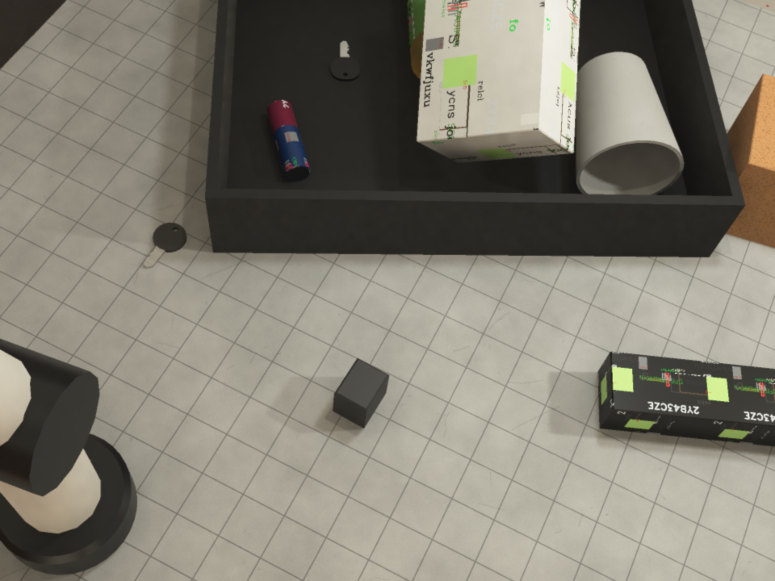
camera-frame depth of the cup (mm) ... 757
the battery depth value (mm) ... 794
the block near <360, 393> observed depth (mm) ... 678
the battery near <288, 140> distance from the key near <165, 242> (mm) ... 129
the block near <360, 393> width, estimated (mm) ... 30
